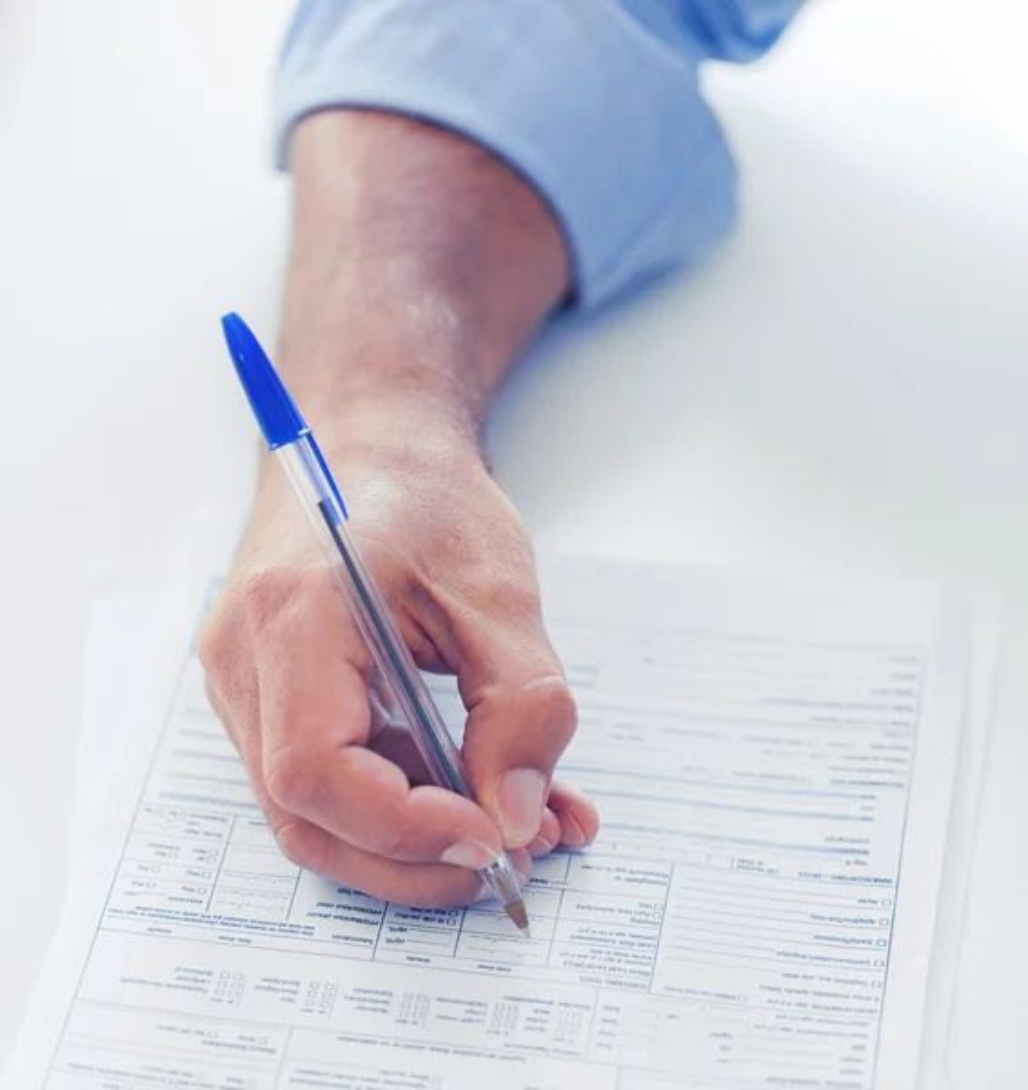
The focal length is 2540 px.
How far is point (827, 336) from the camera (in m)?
0.64
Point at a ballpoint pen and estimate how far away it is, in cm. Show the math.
Position in the image: (358, 582)
Edge pixels: (227, 315), (527, 931)
Apparent span = sqrt((527 - 227)**2 + (931 - 315)**2) = 685 px
Real span ~ 13.4 cm
Depth = focal length * real span / apparent span = 2540 * 13.4 / 685 = 49.7 cm
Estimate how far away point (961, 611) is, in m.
0.56
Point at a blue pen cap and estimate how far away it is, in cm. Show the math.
Position in the image: (262, 386)
Edge pixels: (227, 315), (291, 442)
Apparent span = sqrt((291 - 227)**2 + (442 - 315)**2) = 142 px
Real span ~ 2.7 cm
Depth = focal length * real span / apparent span = 2540 * 2.7 / 142 = 48.3 cm
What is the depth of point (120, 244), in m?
0.70
